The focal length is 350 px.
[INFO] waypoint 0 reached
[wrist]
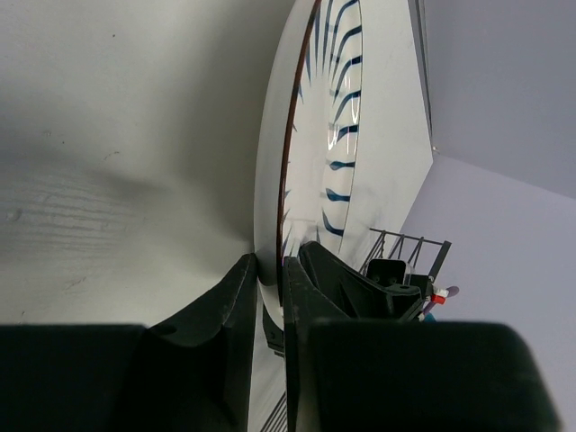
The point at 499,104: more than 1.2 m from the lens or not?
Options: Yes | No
No
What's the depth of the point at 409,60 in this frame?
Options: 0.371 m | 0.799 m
0.371 m
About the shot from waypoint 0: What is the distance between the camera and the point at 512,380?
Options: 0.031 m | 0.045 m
0.031 m
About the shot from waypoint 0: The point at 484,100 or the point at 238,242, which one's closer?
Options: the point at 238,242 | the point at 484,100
the point at 238,242
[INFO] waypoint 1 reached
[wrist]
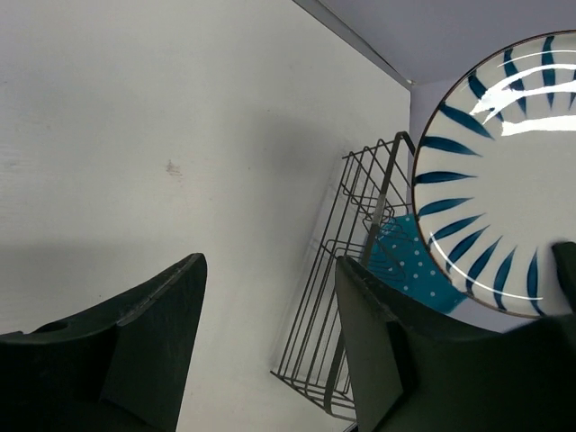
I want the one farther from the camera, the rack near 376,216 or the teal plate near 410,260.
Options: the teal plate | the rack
the teal plate
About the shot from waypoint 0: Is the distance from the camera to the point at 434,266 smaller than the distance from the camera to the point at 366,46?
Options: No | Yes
No
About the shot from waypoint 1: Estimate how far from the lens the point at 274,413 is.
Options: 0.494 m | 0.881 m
0.494 m
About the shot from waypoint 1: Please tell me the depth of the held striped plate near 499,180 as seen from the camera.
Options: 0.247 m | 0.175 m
0.247 m
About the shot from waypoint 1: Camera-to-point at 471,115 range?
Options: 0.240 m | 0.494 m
0.240 m
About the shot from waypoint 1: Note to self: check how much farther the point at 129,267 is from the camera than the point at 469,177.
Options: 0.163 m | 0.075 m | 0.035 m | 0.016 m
0.075 m
